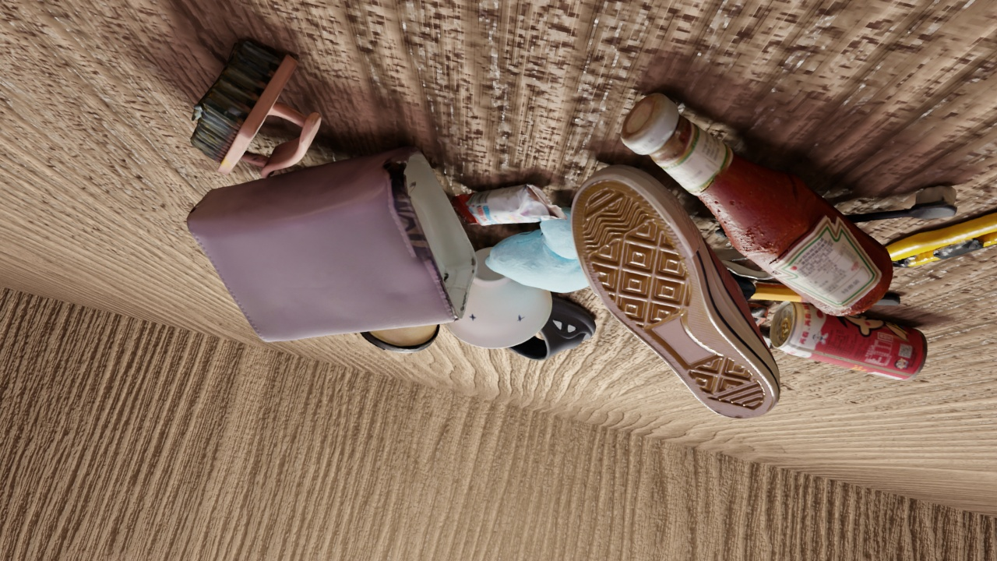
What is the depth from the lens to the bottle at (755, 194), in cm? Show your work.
Opposite edges: (631, 108), (877, 300)
True span across the line of sight ≈ 19.2 cm
Span in pixels = √((877 − 631)² + (300 − 108)²) = 312 px
Focal length ≈ 710 px
Depth = focal length × true span ÷ span in pixels = 710 × 19.2 ÷ 312 = 43.7 cm
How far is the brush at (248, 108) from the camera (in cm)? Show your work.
Opposite edges: (262, 44), (262, 177)
True span across the line of sight ≈ 9.4 cm
Span in pixels = 177 − 44 = 133 px
Depth = focal length × true span ÷ span in pixels = 710 × 9.4 ÷ 133 = 50.2 cm
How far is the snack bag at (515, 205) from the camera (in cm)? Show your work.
Opposite edges: (452, 199), (565, 217)
True span across the line of sight ≈ 9.5 cm
Span in pixels = √((565 − 452)² + (217 − 199)²) = 114 px
Depth = focal length × true span ÷ span in pixels = 710 × 9.5 ÷ 114 = 59.2 cm
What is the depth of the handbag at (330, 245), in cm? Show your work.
Opposite edges: (220, 278), (464, 229)
True span across the line of sight ≈ 21.0 cm
Span in pixels = √((464 − 220)² + (278 − 229)²) = 249 px
Depth = focal length × true span ÷ span in pixels = 710 × 21.0 ÷ 249 = 59.9 cm
